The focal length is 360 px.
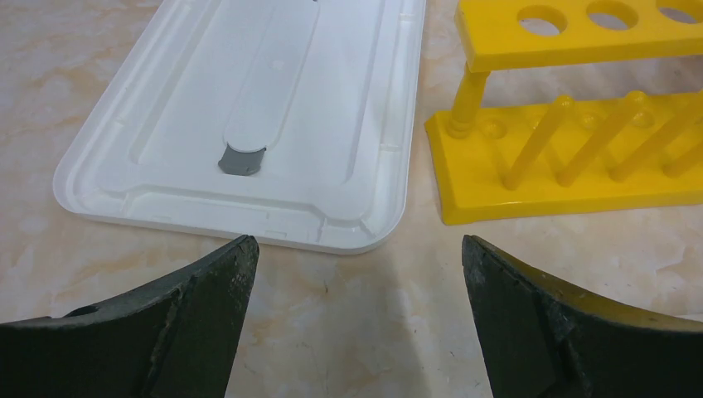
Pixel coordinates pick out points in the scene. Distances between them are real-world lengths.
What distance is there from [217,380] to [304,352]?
78 mm

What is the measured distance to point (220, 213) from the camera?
0.213 metres

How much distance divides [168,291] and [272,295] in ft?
0.376

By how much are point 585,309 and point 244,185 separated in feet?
0.628

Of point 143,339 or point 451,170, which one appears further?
point 451,170

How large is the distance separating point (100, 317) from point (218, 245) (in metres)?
0.151

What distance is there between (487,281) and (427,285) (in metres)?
0.081

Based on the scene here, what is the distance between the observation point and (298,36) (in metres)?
0.294

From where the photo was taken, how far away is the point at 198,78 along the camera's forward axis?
275 mm

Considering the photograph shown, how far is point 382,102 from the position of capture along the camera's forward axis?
25.0cm

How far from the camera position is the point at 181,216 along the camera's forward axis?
0.213 m

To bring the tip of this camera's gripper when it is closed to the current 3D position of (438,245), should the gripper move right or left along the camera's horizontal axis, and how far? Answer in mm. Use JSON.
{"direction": "right", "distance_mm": 47}

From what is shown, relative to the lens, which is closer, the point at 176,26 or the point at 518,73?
the point at 518,73

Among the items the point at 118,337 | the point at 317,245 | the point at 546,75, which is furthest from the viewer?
the point at 546,75

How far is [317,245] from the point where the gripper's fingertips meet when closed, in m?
0.053

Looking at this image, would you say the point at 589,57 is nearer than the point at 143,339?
No

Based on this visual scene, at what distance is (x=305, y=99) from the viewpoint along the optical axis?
0.261 meters

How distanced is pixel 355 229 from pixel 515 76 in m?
0.176

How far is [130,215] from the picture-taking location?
0.213 m

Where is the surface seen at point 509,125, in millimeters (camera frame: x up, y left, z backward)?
(47, -97, -228)

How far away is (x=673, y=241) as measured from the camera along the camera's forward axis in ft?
0.669

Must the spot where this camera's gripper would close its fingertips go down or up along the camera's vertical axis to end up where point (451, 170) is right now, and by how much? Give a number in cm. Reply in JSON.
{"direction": "up", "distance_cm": 3.6}

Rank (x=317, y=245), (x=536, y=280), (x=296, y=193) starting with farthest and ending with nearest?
(x=296, y=193)
(x=317, y=245)
(x=536, y=280)

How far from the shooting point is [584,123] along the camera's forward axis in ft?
0.746

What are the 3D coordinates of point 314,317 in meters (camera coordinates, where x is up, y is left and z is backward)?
(-0.063, 0.023, -0.191)

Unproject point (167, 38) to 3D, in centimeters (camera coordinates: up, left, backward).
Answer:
(13.1, 15.5, -28.9)

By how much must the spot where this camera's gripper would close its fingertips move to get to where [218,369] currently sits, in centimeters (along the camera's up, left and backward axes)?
(-3.4, 4.3, 3.9)
